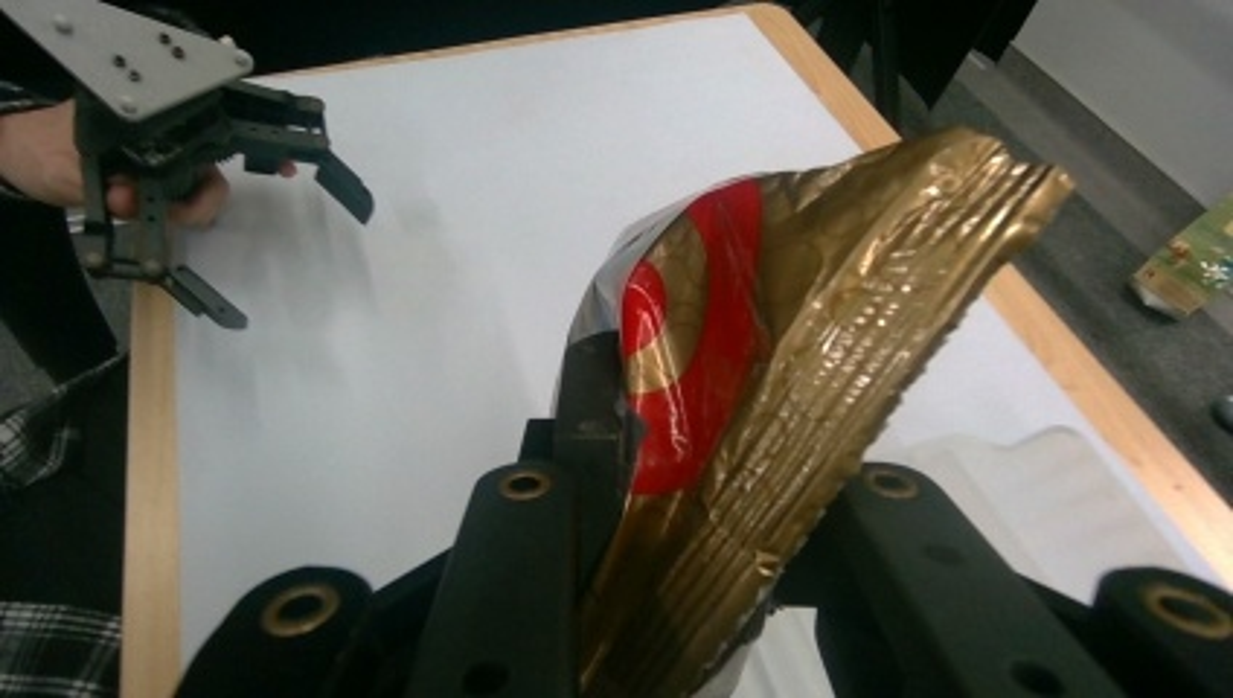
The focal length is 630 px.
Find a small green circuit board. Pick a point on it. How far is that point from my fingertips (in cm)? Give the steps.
Where the fingertips would meet: at (665, 385), depth ≈ 11.2 cm
Small green circuit board: at (1185, 263), depth ≈ 115.9 cm
Forward = object depth - fingertip depth = 115.9 - 11.2 = 104.7 cm
Right of the fingertips ≈ 104.3 cm
Down from the fingertips ≈ -16.4 cm
Distance = √(forward² + right² + down²) = √(104.7² + 104.3² + (-16.4)²) = 148.7 cm
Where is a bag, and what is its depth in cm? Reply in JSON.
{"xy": [786, 335], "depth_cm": 7.1}
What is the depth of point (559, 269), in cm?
41.7
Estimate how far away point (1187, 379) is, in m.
1.146
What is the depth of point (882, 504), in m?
0.073
